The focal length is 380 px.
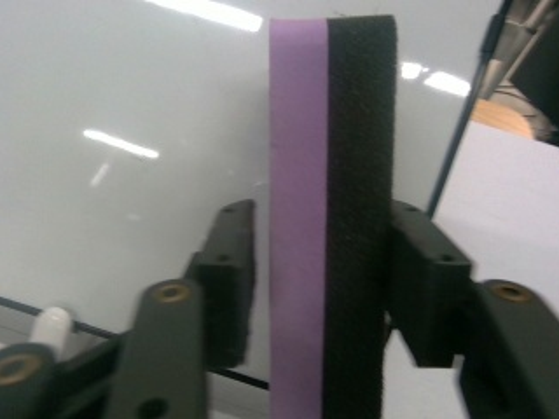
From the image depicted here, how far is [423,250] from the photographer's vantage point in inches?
2.79

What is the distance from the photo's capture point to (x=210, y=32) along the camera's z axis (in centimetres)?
12.9

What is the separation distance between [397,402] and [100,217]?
15.4 centimetres

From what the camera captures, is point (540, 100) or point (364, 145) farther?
point (540, 100)

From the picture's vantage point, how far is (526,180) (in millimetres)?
319

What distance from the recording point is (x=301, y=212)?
76mm

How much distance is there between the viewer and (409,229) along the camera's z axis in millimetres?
79

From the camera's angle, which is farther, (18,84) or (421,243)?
(18,84)

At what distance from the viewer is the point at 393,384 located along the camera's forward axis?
0.181 meters

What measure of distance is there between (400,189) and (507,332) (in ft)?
0.260

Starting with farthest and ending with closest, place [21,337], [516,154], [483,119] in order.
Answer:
[483,119]
[516,154]
[21,337]

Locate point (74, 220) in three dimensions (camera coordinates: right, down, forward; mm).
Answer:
(-75, 4, 138)

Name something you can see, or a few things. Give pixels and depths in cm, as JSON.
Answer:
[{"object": "eraser", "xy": [332, 217], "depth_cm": 7.6}]

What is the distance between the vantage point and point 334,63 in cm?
7.2

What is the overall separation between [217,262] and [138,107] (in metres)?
0.084

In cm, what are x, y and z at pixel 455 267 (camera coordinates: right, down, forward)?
(3.1, 1.0, 6.7)

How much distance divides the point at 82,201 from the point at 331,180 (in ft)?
0.336

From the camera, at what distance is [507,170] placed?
12.74 inches
